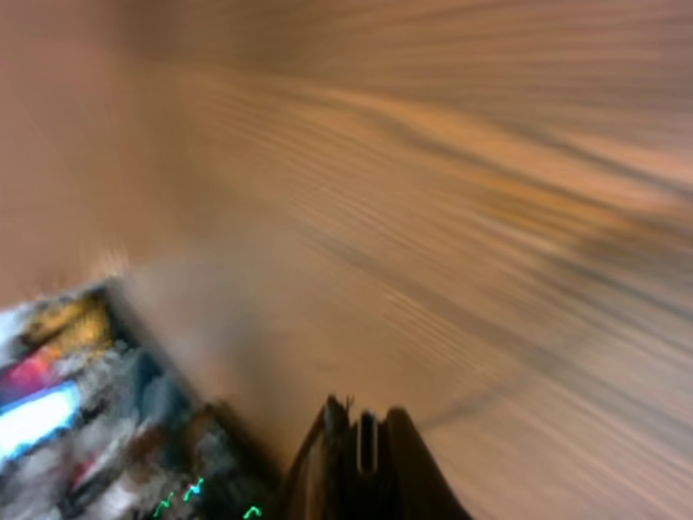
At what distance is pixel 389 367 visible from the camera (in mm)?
234

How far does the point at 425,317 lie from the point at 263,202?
0.129m

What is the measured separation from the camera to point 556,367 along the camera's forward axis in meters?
0.153

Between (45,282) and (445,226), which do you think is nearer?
(445,226)

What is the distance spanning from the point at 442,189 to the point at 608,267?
6.1 centimetres

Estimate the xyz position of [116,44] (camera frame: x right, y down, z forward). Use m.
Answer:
(-0.185, -0.174, 0.388)

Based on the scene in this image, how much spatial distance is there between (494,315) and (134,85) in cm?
35.4

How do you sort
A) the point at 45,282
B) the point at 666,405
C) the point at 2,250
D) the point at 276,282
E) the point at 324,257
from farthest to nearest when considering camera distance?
1. the point at 45,282
2. the point at 2,250
3. the point at 276,282
4. the point at 324,257
5. the point at 666,405

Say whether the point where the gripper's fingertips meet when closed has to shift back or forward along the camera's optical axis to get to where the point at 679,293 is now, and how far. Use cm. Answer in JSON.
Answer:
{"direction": "forward", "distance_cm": 1.9}

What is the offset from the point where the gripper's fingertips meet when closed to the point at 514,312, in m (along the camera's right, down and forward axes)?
(0.052, -0.016, 0.064)

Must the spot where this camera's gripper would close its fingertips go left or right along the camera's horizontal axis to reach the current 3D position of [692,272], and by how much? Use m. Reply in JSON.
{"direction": "right", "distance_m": 0.079}

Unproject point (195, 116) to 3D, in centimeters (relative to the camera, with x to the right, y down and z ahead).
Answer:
(-9.8, -9.4, 31.4)

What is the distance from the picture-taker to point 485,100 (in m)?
0.139

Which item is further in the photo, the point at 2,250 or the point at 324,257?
the point at 2,250

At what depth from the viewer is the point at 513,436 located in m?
0.181

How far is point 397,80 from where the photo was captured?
0.538ft

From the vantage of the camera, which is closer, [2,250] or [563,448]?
[563,448]

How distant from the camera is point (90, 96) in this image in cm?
51.3

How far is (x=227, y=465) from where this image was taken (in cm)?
48.2

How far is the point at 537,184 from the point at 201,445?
50.1 cm

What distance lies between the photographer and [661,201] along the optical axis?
110 mm

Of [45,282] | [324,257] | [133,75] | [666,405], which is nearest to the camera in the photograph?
[666,405]

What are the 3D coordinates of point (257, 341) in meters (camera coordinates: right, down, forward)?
(-0.068, 0.064, 0.371)

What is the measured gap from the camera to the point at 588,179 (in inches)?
4.82

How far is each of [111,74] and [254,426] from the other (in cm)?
35.0

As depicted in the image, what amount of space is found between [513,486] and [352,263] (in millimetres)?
120

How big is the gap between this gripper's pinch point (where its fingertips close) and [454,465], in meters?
0.147
